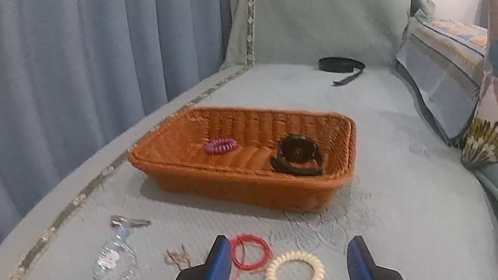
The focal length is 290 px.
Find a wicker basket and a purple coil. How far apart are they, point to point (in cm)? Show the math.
Wicker basket: pixel (169, 154), depth ≈ 42.2 cm
Purple coil: pixel (222, 145), depth ≈ 44.9 cm
Offset in the image plane ≈ 8.0 cm
Depth offset = 44.9 - 42.2 = 2.7 cm
Total distance = √(offset in the image plane² + depth offset²) = √(8.0² + 2.7²) = 8.4 cm
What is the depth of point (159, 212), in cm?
35.2
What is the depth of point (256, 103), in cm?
70.3
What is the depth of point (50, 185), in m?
0.48
